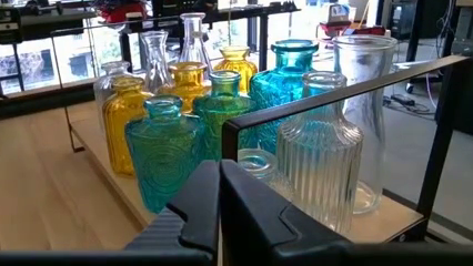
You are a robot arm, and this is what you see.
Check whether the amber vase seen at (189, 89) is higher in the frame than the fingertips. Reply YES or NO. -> YES.
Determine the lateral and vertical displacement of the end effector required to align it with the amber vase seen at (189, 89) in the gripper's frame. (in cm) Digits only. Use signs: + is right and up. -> (-0.6, -5.2)
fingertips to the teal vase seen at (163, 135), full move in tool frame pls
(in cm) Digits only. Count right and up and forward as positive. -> (-2.7, -6.2, 16.9)
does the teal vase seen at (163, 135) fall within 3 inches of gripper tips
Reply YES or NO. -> NO.
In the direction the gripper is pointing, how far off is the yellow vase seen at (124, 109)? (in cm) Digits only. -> 24.1
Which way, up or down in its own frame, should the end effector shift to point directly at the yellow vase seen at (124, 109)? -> down
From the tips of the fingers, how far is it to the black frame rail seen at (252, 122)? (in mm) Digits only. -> 59
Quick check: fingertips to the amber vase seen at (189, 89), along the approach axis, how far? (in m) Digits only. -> 0.265
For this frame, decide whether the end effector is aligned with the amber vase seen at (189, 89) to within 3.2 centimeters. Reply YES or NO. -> NO.
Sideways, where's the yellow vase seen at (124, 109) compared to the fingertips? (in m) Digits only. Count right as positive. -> -0.070
